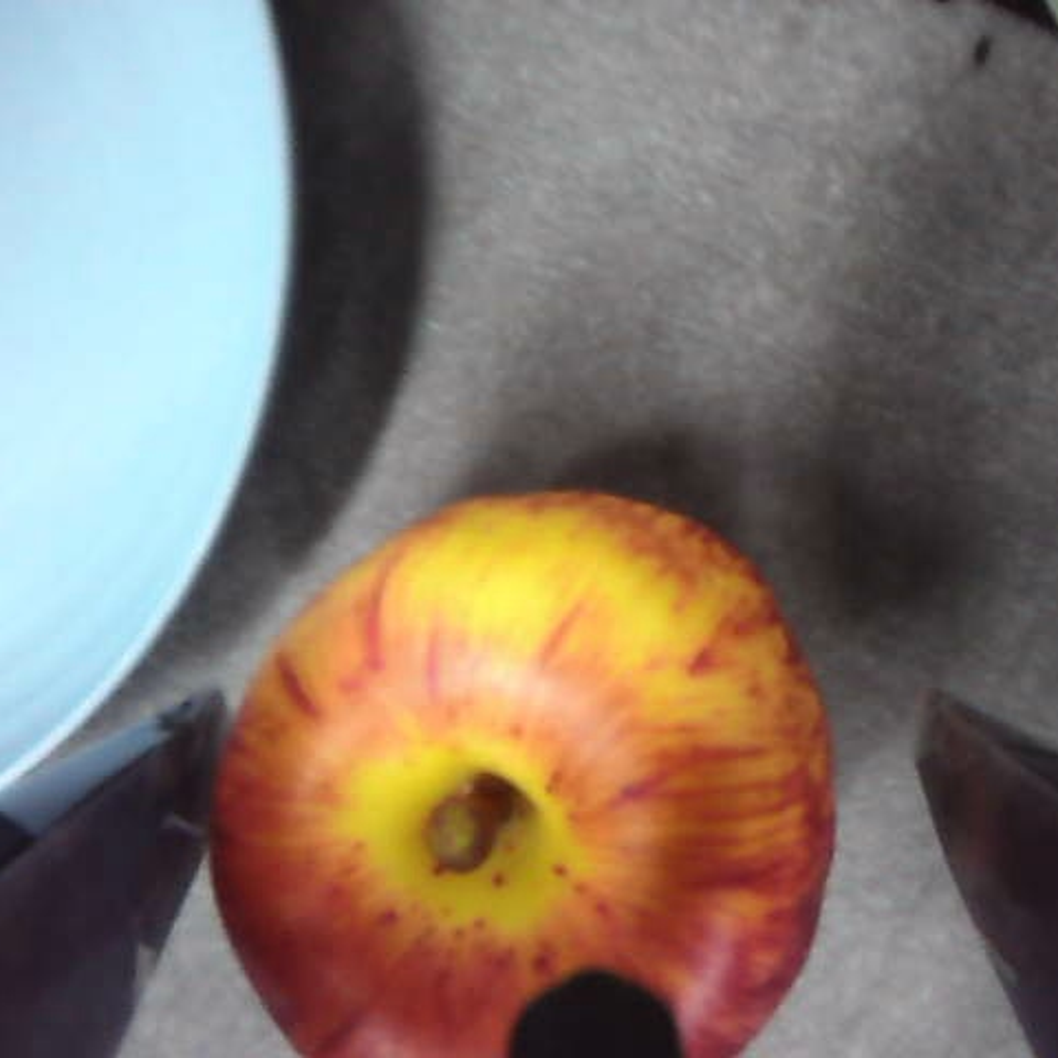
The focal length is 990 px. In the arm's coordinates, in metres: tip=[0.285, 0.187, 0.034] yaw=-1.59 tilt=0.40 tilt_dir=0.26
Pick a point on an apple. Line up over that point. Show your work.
Apple: at (530, 772)
Where the gripper would land: (578, 717)
Error right in the picture ~ 0.000 m
Error up in the picture ~ 0.001 m
Picture right, in the arm's axes = (cos(yaw), sin(yaw)) = (cos(-1.59), sin(-1.59)) = (-0.019, -1.000)
Picture up, in the arm's axes = (-sin(yaw), cos(yaw)) = (1.000, -0.019)
Move = error right * picture right + error up * picture up = 0.000 * (-0.019, -1.000) + 0.001 * (1.000, -0.019) = (0.001, 0.000) m
New position = tip + move = (0.285, 0.187) + (0.001, 0.000) = (0.286, 0.187) m
Distance to move = sqrt(0.001**2 + 0.000**2) = 0.001 m
Lined up to begin with (within 0.02 m)? 0.001 < 0.02, so yes
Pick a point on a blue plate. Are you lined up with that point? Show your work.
Blue plate: at (34, 375)
Where the gripper would land: (578, 717)
Error right in the picture ~ -0.094 m
Error up in the picture ~ 0.050 m
Picture right, in the arm's axes = (cos(yaw), sin(yaw)) = (cos(-1.59), sin(-1.59)) = (-0.019, -1.000)
Picture up, in the arm's axes = (-sin(yaw), cos(yaw)) = (1.000, -0.019)
Move = error right * picture right + error up * picture up = -0.094 * (-0.019, -1.000) + 0.050 * (1.000, -0.019) = (0.052, 0.093) m
New position = tip + move = (0.285, 0.187) + (0.052, 0.093) = (0.337, 0.280) m
Distance to move = sqrt(0.052**2 + 0.093**2) = 0.107 m
Lined up (within 0.02 m)? 0.107 >= 0.02, so no
